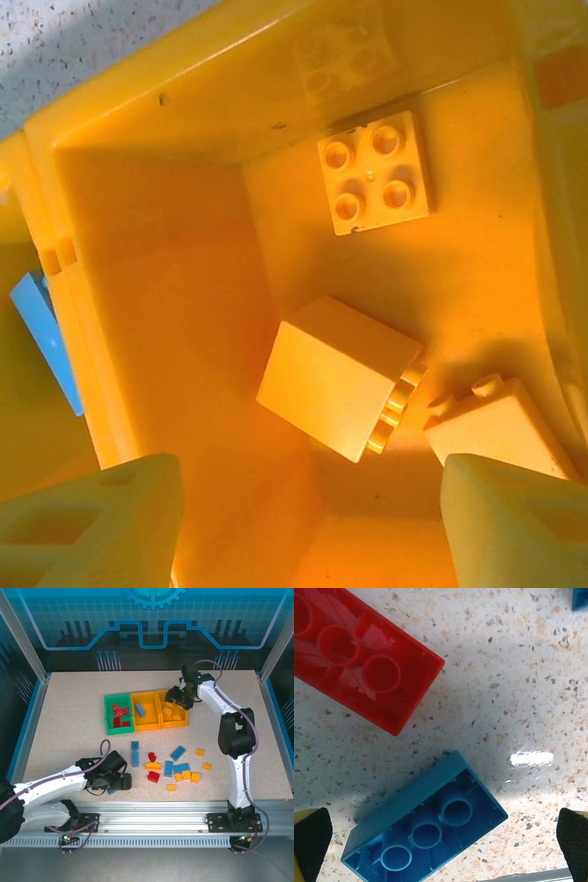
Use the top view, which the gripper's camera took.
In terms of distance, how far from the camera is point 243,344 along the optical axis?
16.4 centimetres

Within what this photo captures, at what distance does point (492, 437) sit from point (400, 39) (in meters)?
0.110

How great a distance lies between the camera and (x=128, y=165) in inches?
5.28

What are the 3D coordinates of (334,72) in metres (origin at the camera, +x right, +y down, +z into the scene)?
(0.010, -0.052, 0.112)

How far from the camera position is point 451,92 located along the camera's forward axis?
0.140 metres

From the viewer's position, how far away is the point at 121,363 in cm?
12.3

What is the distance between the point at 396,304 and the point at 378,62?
77mm

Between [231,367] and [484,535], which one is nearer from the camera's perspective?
[484,535]

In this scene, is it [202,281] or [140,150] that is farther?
[202,281]

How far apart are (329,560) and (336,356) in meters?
0.078

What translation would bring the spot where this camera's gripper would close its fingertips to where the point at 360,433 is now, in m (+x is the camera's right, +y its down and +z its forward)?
(0.016, 0.005, 0.047)

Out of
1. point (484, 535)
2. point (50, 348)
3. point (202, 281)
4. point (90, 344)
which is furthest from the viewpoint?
point (50, 348)

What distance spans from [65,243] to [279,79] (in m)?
0.066

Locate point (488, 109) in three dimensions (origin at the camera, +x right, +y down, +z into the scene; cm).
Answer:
(5.6, -5.3, 13.6)

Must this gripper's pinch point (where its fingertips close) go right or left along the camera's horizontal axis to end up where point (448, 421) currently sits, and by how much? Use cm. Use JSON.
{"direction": "right", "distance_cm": 4.4}

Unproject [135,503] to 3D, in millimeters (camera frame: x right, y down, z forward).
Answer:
(-23, 31, 71)

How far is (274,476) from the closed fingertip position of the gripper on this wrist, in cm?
7.5

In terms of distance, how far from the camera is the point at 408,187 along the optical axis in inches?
5.45

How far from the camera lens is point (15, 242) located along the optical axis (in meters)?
0.214

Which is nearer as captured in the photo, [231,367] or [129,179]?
[129,179]

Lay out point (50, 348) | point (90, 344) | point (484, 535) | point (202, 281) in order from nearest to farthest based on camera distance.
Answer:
1. point (484, 535)
2. point (90, 344)
3. point (202, 281)
4. point (50, 348)

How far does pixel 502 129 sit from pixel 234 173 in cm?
9.0

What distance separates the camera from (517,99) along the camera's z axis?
132 millimetres

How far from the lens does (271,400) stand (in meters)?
0.153

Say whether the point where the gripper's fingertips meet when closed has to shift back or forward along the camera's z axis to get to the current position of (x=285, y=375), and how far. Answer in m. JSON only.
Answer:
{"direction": "forward", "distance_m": 0.056}

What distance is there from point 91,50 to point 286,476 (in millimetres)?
195

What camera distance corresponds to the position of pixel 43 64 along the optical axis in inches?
8.91
